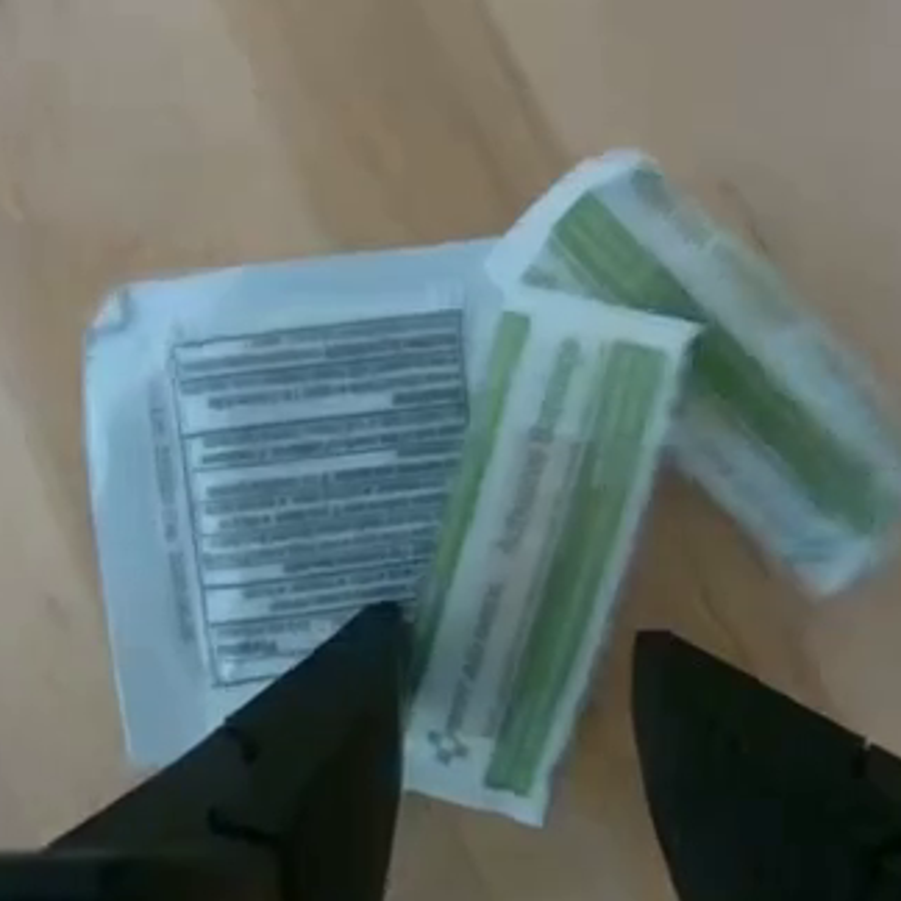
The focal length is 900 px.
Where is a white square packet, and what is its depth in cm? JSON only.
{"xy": [265, 501], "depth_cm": 11.0}
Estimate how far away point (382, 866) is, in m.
0.10
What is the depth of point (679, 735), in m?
0.09
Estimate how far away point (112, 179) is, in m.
0.11
